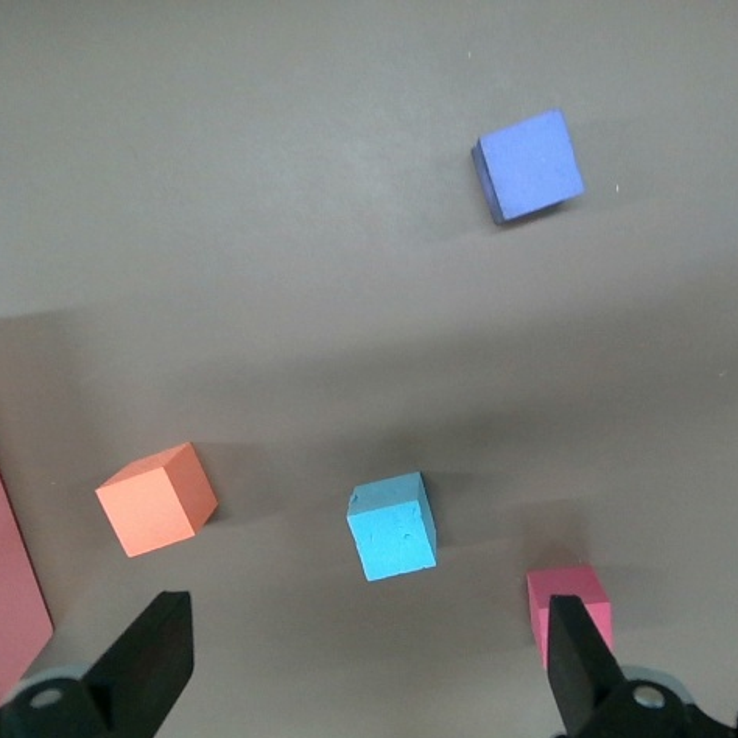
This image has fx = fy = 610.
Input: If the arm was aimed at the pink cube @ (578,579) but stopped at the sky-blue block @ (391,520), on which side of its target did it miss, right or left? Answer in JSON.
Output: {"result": "left"}
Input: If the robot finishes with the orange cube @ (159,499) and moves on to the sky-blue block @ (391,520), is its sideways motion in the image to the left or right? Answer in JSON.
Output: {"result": "right"}
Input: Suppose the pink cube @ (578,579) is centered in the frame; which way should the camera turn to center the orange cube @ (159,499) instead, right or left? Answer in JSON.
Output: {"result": "left"}
